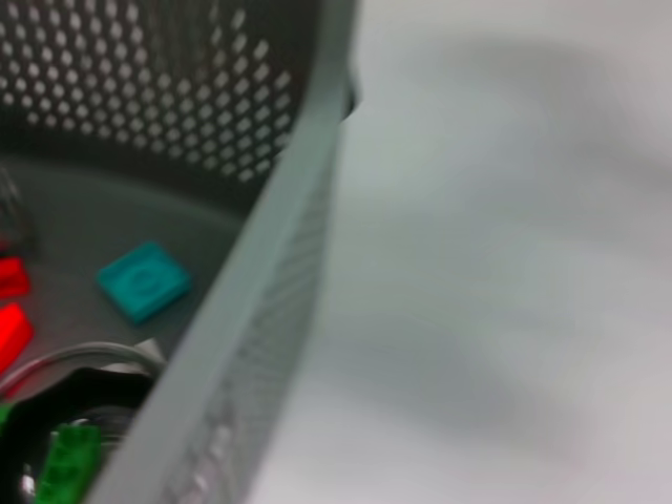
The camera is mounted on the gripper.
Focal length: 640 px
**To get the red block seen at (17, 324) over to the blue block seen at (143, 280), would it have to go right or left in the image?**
Right.

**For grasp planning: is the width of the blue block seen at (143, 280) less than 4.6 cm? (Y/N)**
Y.

